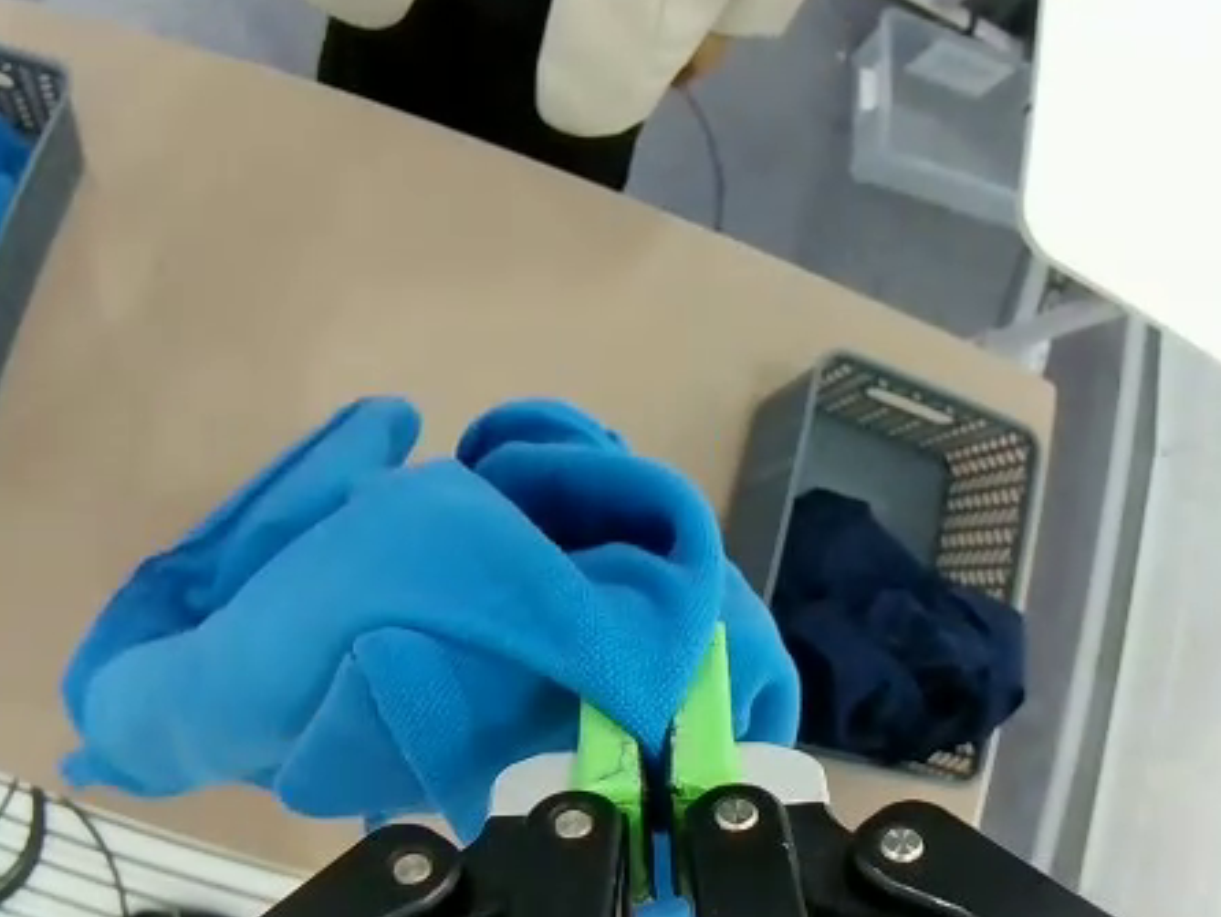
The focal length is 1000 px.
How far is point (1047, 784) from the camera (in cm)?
199.1
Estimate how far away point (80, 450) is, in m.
0.645
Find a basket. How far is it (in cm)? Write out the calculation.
Position in the image: (945, 472)
Edge pixels: (738, 476), (1036, 480)
Apparent size = sqrt((1036 - 738)^2 + (480 - 476)^2) = 298 px
Physical size: about 25.3 cm
Depth = focal length * physical size / apparent size = 1000 * 25.3 / 298 = 84.9 cm
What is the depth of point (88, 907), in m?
0.717
